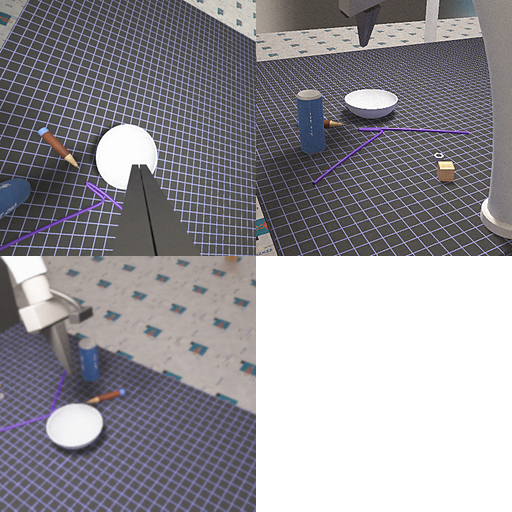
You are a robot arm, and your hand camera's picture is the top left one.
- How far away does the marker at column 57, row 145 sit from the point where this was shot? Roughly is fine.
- Approximately 10 in.
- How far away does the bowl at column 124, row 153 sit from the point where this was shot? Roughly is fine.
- Approximately 12 in.
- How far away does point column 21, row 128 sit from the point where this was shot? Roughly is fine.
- Approximately 11 in.
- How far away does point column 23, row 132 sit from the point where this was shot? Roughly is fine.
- Approximately 11 in.
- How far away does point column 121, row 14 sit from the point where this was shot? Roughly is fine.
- Approximately 16 in.
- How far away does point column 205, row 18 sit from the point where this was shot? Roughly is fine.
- Approximately 20 in.
